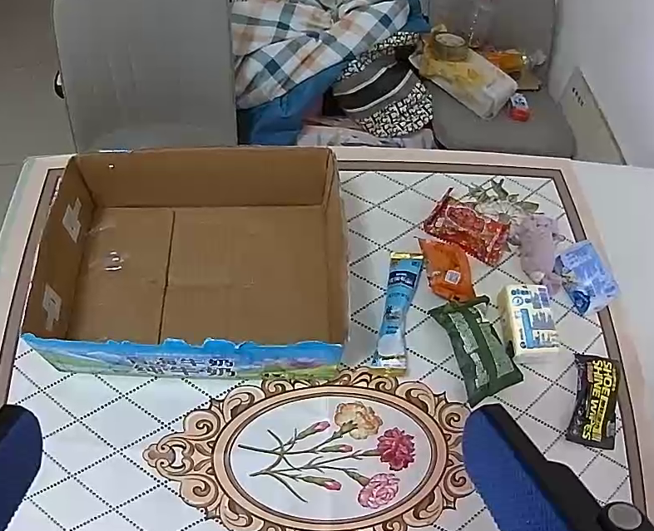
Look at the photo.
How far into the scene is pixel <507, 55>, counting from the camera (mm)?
1290 mm
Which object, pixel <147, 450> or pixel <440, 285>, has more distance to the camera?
pixel <440, 285>
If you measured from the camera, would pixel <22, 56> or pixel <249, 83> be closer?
pixel <249, 83>
